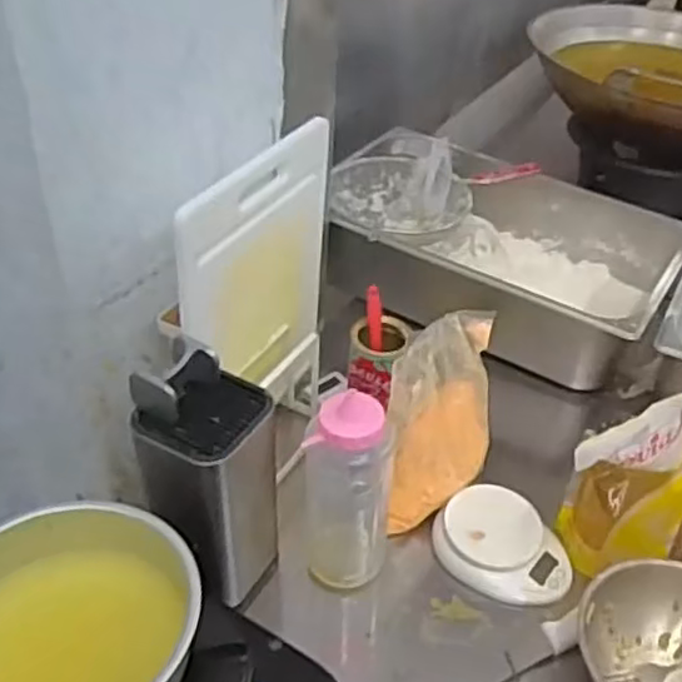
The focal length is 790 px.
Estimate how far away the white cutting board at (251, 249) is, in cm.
82.4
